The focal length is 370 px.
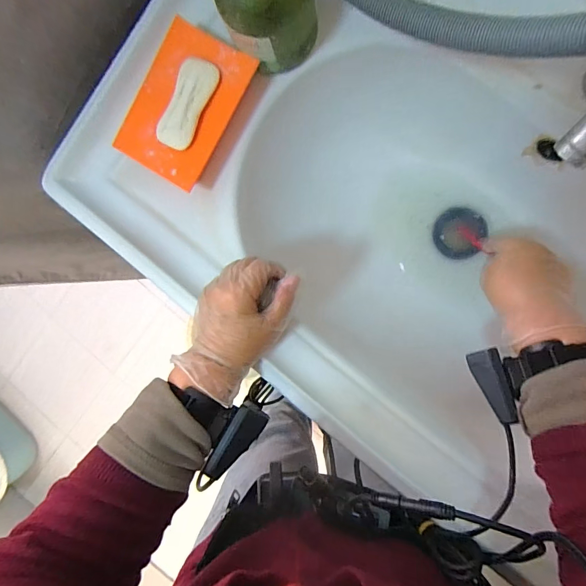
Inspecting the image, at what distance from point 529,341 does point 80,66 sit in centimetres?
52.4

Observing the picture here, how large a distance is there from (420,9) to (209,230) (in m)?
0.270

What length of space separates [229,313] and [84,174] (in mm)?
234

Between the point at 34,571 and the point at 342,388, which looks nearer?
the point at 34,571

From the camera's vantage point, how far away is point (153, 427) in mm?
297

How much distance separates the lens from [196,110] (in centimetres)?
36.6

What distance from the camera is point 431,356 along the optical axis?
0.461 metres

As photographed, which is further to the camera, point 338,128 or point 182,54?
point 338,128

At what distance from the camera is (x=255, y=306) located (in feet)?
1.091

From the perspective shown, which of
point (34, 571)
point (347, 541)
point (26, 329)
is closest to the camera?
point (34, 571)

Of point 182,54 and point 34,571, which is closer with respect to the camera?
point 34,571

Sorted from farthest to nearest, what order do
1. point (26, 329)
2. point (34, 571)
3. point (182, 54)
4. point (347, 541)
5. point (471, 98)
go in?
point (26, 329), point (471, 98), point (182, 54), point (347, 541), point (34, 571)

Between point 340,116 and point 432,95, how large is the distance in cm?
11.1

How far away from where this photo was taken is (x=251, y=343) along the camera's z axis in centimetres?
33.8

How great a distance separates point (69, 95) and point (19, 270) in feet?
0.874

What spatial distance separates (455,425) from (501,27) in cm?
36.5

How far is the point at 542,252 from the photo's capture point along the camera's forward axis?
0.381 m

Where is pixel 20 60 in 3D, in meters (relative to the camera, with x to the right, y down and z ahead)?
(-0.256, -0.218, 0.350)

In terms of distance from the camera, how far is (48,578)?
229 millimetres

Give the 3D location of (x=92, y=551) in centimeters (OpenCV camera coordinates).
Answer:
(-13.1, 16.9, 24.4)

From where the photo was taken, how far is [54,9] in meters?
0.344

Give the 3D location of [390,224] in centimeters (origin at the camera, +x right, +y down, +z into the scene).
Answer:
(13.0, -9.1, 49.9)

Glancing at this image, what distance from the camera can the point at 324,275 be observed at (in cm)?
47.7
